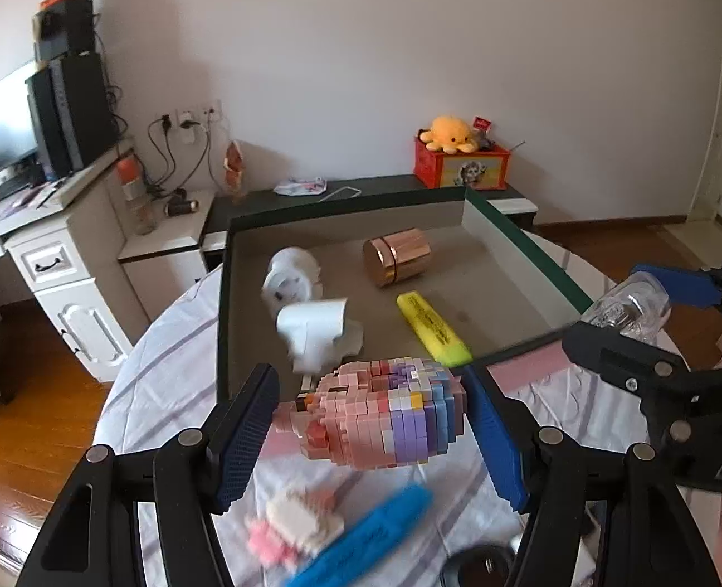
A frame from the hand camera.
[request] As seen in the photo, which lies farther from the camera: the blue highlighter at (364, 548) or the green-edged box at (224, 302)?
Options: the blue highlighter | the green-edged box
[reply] the green-edged box
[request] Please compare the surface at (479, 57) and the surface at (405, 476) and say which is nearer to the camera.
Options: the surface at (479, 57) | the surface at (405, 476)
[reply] the surface at (405, 476)
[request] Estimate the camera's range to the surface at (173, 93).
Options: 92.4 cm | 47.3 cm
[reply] 92.4 cm
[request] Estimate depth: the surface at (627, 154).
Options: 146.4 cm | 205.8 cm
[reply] 146.4 cm
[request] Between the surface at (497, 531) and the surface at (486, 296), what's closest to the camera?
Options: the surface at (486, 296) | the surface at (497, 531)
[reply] the surface at (497, 531)
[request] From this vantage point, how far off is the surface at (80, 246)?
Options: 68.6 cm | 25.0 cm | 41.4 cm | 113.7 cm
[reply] 68.6 cm
